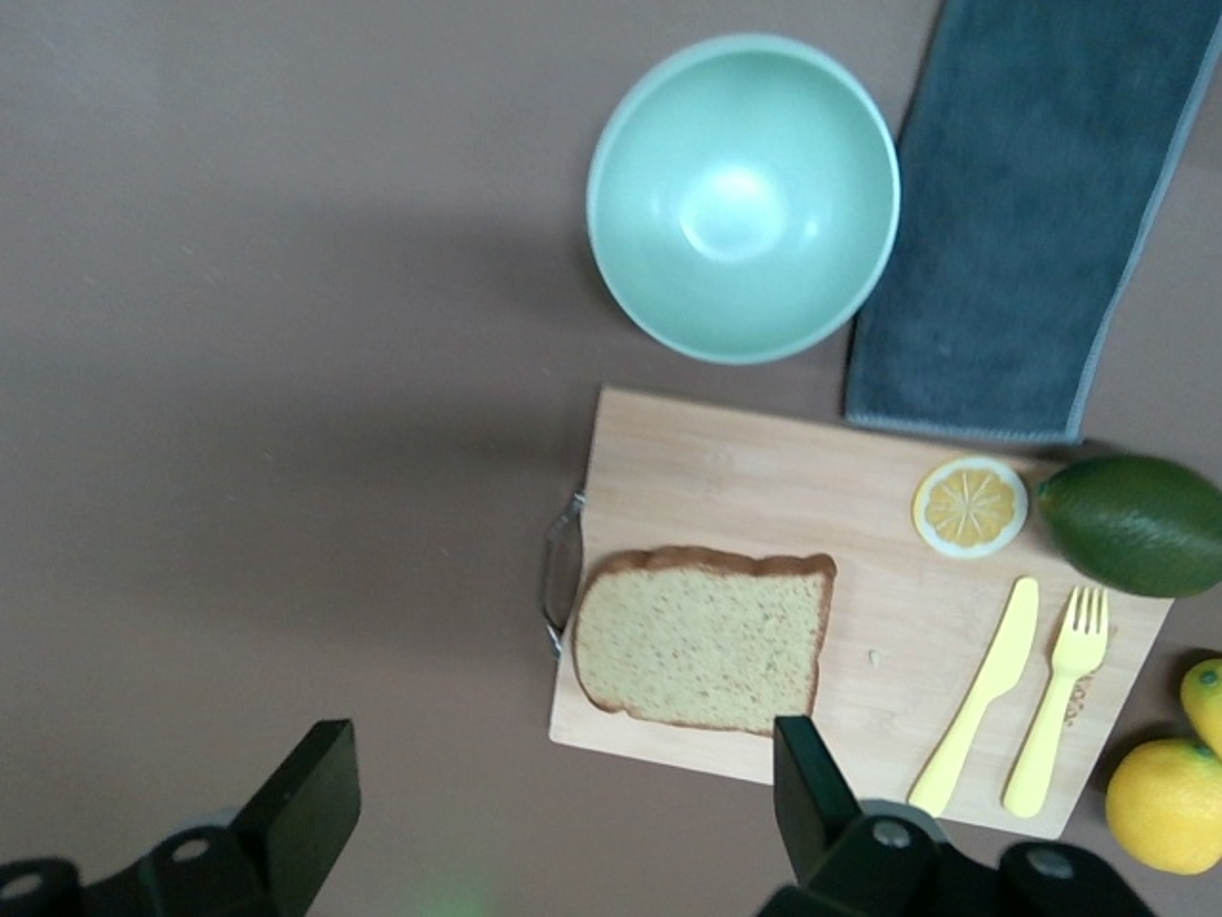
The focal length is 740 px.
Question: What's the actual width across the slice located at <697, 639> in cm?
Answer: approximately 13.8 centimetres

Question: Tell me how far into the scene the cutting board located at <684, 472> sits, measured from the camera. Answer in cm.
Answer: approximately 40.5 centimetres

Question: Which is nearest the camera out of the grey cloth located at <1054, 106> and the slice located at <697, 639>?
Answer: the grey cloth

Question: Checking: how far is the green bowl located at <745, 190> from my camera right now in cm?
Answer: approximately 35.6 centimetres

